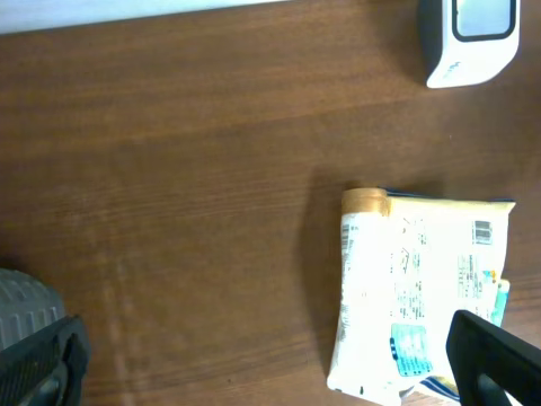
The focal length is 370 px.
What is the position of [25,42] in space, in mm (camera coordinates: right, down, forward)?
(-288, -188, 426)

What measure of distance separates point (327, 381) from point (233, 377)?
0.099 m

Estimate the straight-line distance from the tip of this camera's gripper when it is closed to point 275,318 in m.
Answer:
0.317

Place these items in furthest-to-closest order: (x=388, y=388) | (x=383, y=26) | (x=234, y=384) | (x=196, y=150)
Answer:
1. (x=383, y=26)
2. (x=196, y=150)
3. (x=234, y=384)
4. (x=388, y=388)

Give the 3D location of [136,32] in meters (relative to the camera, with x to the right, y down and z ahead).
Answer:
(-0.160, -0.205, 0.438)

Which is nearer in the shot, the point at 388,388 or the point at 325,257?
the point at 388,388

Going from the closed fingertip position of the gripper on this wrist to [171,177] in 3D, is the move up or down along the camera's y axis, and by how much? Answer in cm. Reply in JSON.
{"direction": "up", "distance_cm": 6.3}

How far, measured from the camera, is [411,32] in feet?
1.518

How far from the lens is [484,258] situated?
0.354m

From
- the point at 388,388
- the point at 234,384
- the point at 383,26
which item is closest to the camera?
the point at 388,388

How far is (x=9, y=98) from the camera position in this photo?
0.415 metres

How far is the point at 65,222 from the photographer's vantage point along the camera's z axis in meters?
0.398

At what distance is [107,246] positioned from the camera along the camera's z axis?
1.305ft

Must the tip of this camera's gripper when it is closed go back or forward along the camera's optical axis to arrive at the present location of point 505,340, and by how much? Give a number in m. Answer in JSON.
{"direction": "back", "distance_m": 0.020}

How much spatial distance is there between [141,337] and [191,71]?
1.003 ft

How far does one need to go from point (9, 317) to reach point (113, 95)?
0.258 meters

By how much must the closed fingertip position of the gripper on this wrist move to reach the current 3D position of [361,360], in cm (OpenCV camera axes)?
(9.0, 12.1, 26.2)

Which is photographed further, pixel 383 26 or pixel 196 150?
pixel 383 26

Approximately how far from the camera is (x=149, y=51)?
0.435 metres

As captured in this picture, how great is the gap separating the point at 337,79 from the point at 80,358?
0.423m

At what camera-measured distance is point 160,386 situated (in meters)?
0.380

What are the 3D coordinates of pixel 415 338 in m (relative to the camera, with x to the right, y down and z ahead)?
(0.143, 0.134, 0.359)

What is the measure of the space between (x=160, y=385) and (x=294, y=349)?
0.145 m

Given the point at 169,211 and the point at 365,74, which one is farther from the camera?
the point at 365,74

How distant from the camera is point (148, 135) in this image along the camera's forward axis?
0.420 meters

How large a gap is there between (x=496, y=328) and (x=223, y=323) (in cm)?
34.4

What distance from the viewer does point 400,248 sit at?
36.6 centimetres
